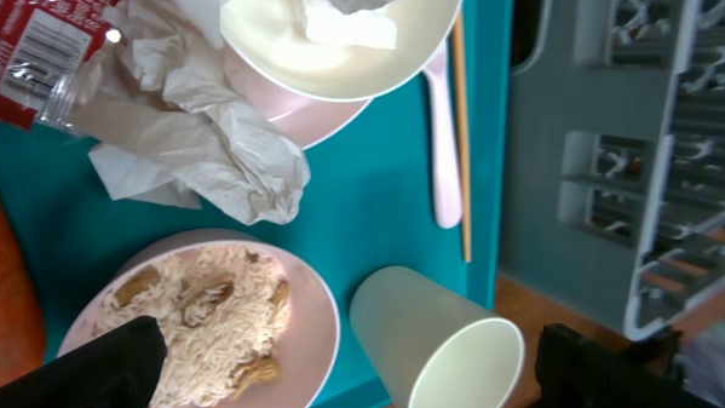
### Before grasping, in my camera's picture, do I need to go up or down to point straight at the small white cup at <444, 380>?
It's down.

### Looking at the image, is the small white cup at <444, 380> situated on the gripper's left or right?
Pretty sure it's right.

### How far is the fingertip position from the orange carrot at <4, 328>? Roughly is fine.
15cm in a straight line.

### the 3d offset from hand to the round pale pink bowl at <308, 343> in hand frame
Roughly is fine.
The round pale pink bowl at <308, 343> is 2cm left, 9cm down and 9cm forward.

### Give the depth of the small white cup at <444, 380> relative to the camera. Roughly is fine.
Somewhere near 23cm.

